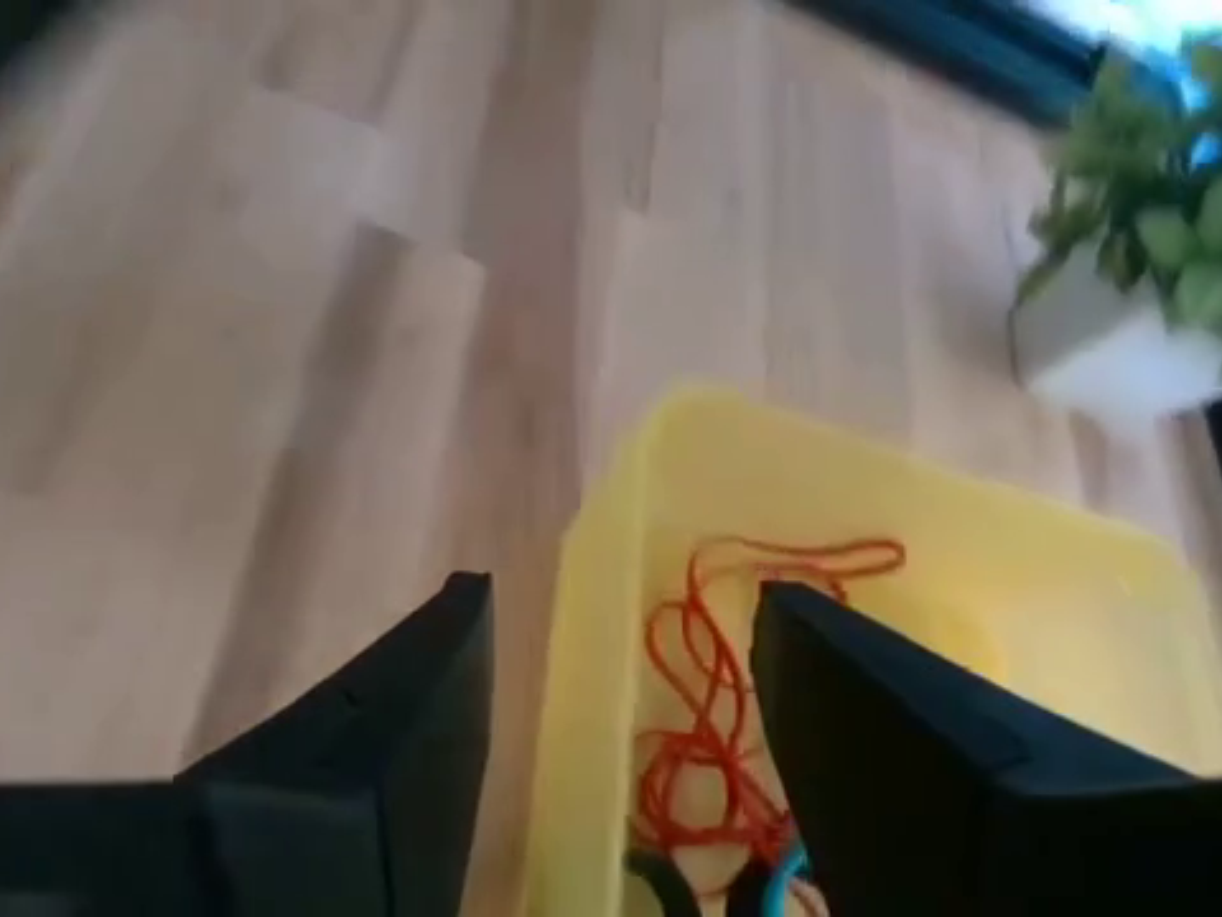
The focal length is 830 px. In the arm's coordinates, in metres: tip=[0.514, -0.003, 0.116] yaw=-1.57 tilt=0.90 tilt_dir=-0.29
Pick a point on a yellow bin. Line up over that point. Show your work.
Yellow bin: at (1039, 589)
Going straight down, the gripper lands at: (431, 742)
Error right in the image: about 0.193 m
Error up in the image: about 0.056 m
Image right, in the arm's axes = (cos(yaw), sin(yaw)) = (cos(-1.57), sin(-1.57)) = (0.001, -1.000)
Image up, in the arm's axes = (-sin(yaw), cos(yaw)) = (1.000, 0.001)
Move = error right * image right + error up * image up = 0.193 * (0.001, -1.000) + 0.056 * (1.000, 0.001) = (0.056, -0.193) m
Goal = tip + move = (0.514, -0.003) + (0.056, -0.193) = (0.570, -0.196) m
Distance to move = sqrt(0.056^2 + (-0.193)^2) = 0.201 m
Already lined up (within 0.02 m)? 0.201 >= 0.02, so no
